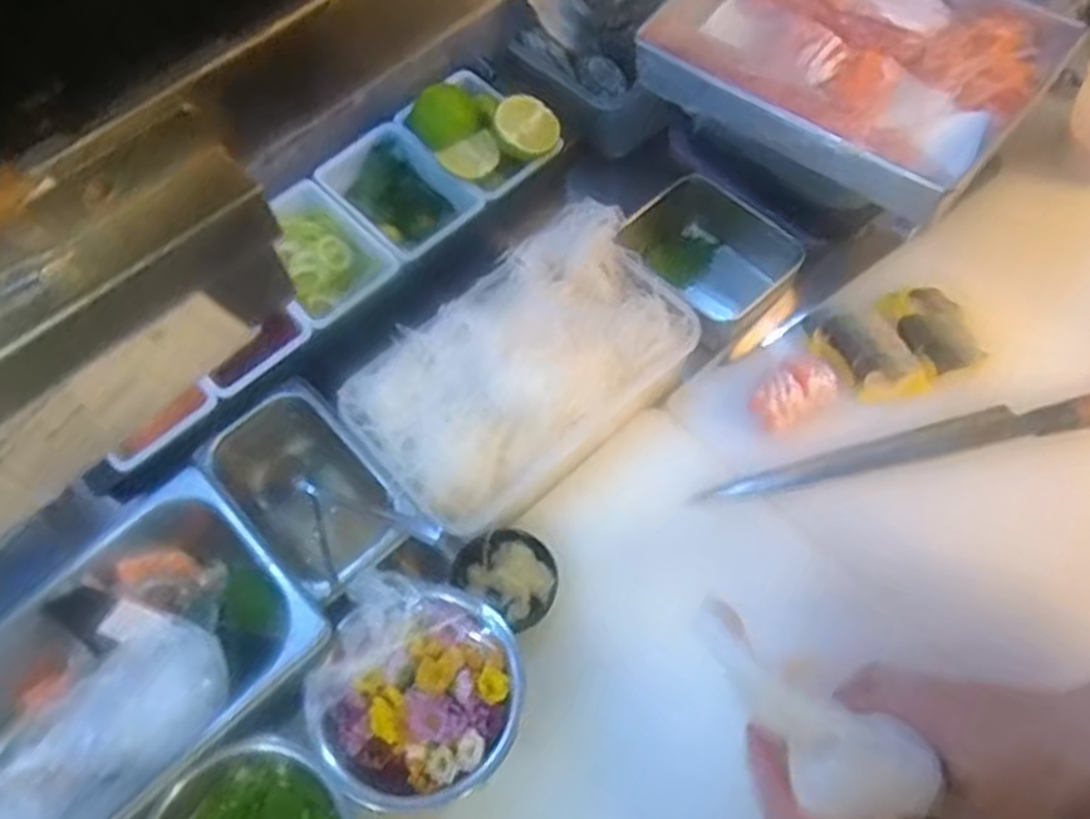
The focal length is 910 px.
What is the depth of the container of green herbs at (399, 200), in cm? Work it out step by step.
Opposite edges: (351, 143), (451, 234)
Actual size ≈ 11.7 cm
Size in the image = √((451 − 351)² + (234 − 143)²) = 135 px
Depth = focal length × actual size ÷ size in the image = 910 × 11.7 ÷ 135 = 78.9 cm
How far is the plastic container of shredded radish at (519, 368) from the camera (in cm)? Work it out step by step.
Opposite edges: (391, 479), (653, 274)
Actual size ≈ 25.3 cm
Size in the image = √((653 − 391)² + (479 − 274)²) = 333 px
Depth = focal length × actual size ÷ size in the image = 910 × 25.3 ÷ 333 = 69.1 cm
